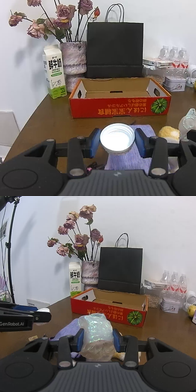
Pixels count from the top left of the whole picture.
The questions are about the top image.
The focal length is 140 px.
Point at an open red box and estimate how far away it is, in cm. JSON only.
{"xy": [118, 106], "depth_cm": 43.2}
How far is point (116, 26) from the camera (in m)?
0.558
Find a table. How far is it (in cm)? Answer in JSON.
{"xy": [47, 118], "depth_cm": 43.2}
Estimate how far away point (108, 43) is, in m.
0.582
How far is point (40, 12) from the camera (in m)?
0.558
